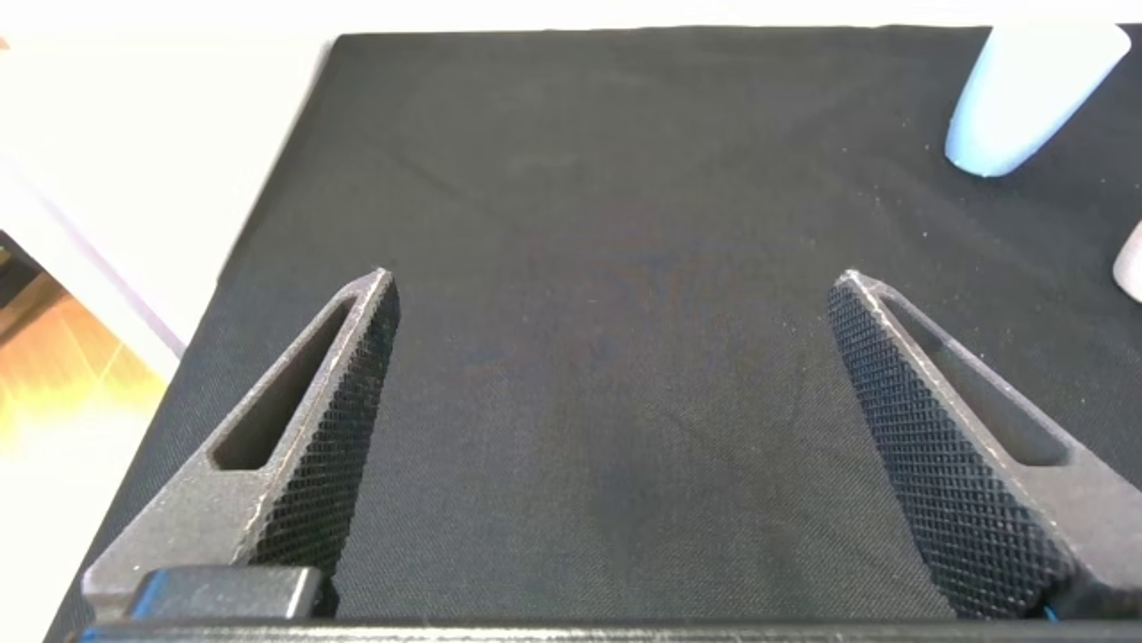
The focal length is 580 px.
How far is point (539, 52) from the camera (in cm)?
58.7
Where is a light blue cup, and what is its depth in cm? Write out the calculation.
Position in the image: (1025, 99)
Edge pixels: (983, 48), (1066, 121)
Span in pixels = √((1066 − 983)² + (121 − 48)²) = 111 px
Real span ≈ 7.6 cm
Distance = focal length × real span / span in pixels = 580 × 7.6 / 111 = 39.7 cm
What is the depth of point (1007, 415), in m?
0.083
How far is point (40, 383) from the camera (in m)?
1.170
